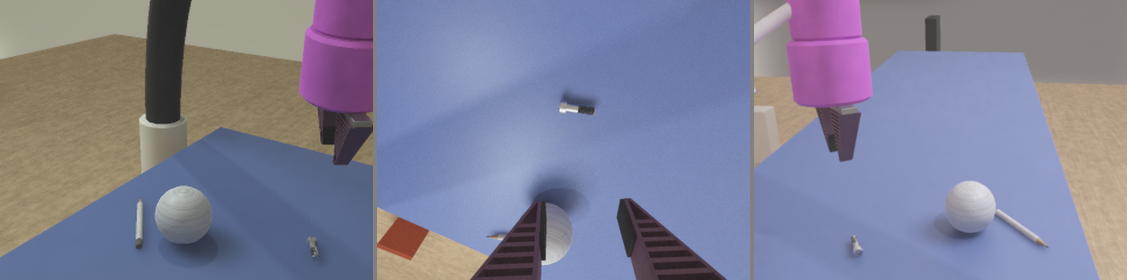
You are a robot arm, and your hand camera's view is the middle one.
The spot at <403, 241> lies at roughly 1.740 metres from the camera.
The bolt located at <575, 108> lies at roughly 0.215 metres from the camera.
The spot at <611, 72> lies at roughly 0.205 metres from the camera.
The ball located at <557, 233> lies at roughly 0.249 metres from the camera.
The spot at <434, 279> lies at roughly 2.328 metres from the camera.
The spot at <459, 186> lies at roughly 0.291 metres from the camera.
